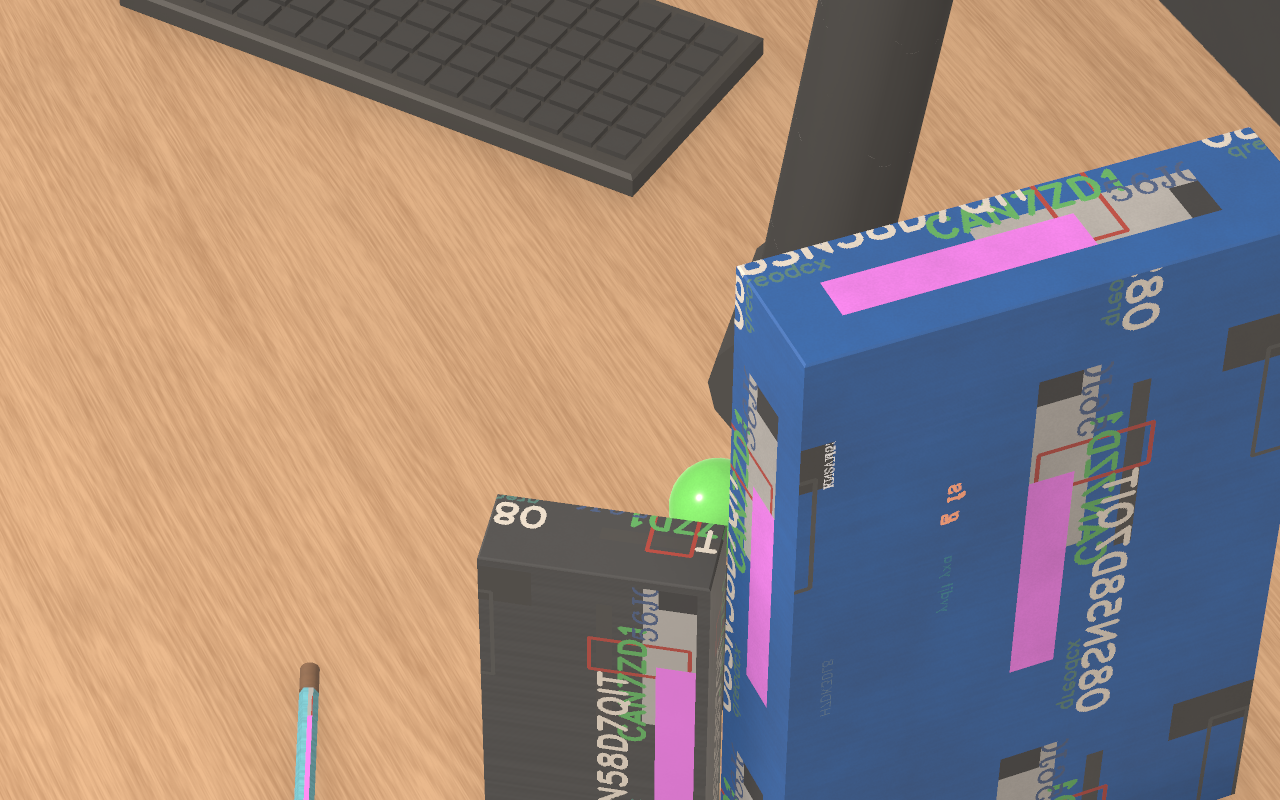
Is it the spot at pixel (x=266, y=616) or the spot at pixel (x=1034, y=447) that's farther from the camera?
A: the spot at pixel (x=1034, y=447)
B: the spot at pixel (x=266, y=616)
B
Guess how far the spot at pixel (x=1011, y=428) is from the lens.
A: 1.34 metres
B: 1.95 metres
A
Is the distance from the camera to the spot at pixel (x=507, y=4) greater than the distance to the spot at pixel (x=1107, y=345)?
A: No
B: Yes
B
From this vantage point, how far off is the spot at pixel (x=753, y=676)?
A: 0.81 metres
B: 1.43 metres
B
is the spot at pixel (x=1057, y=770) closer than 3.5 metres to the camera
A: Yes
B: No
A
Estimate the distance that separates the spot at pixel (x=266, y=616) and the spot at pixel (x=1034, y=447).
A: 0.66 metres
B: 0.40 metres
B
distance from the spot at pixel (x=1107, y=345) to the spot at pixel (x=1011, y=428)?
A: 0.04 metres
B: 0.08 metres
A
